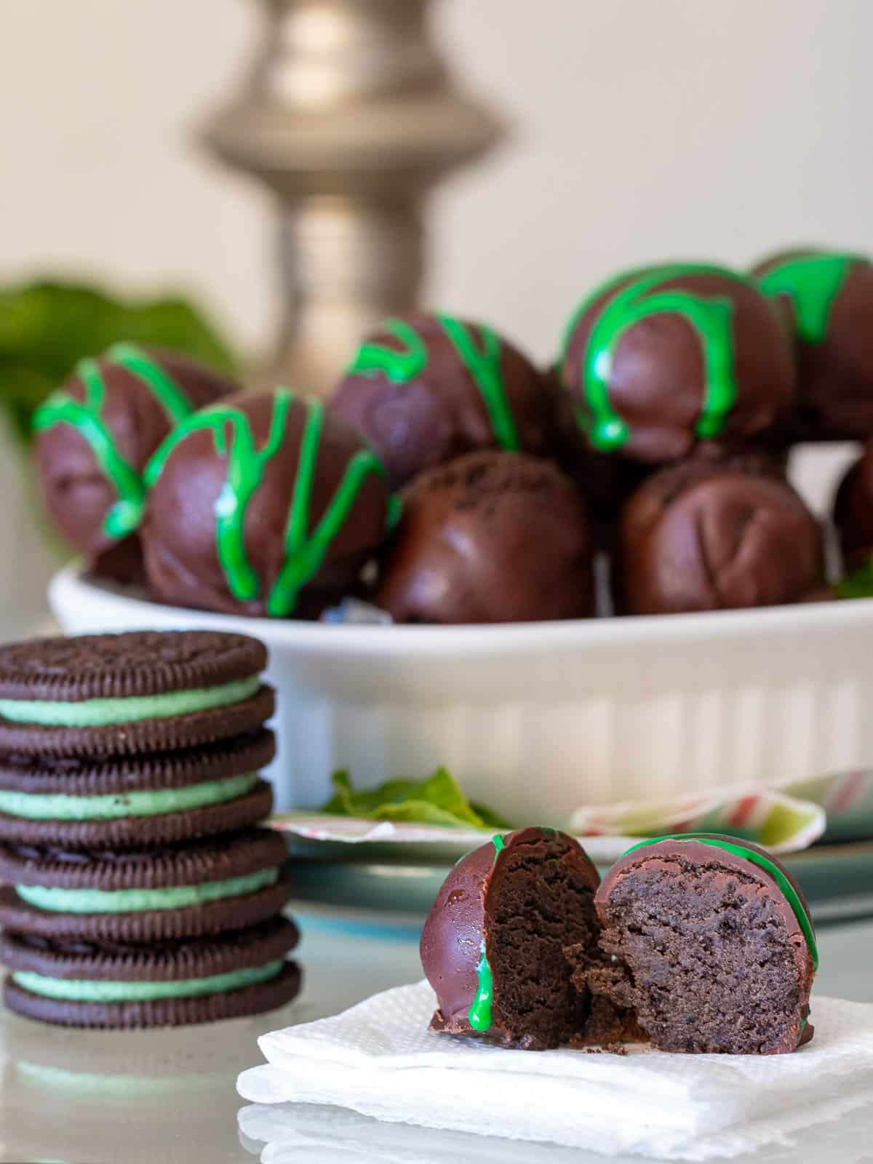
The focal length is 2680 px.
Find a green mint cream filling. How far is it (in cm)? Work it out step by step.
Location: (142, 989)
Endpoints: (17, 983), (279, 972)
Size in pixels = √((279 - 17)² + (983 - 972)²) = 262 px
Physical size ≈ 4.0 cm
Depth = focal length · physical size / size in pixels = 2680 · 4.0 / 262 = 40.9 cm
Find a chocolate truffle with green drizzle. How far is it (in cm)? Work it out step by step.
Location: (263, 508)
Endpoints: (142, 538), (384, 475)
Size in pixels = √((384 - 142)² + (538 - 475)²) = 250 px
Physical size ≈ 4.2 cm
Depth = focal length · physical size / size in pixels = 2680 · 4.2 / 250 = 45.0 cm
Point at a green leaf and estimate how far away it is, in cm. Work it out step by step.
Location: (412, 803)
Endpoints: (333, 796), (510, 824)
Size in pixels = √((510 - 333)² + (824 - 796)²) = 179 px
Physical size ≈ 3.0 cm
Depth = focal length · physical size / size in pixels = 2680 · 3.0 / 179 = 44.9 cm
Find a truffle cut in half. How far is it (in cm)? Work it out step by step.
Location: (707, 946)
Endpoints: (618, 861), (807, 1041)
Size in pixels = √((807 - 618)² + (1041 - 861)²) = 261 px
Physical size ≈ 3.7 cm
Depth = focal length · physical size / size in pixels = 2680 · 3.7 / 261 = 38.0 cm
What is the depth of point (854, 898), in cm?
44.2
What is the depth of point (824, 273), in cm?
49.6
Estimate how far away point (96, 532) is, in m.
0.502
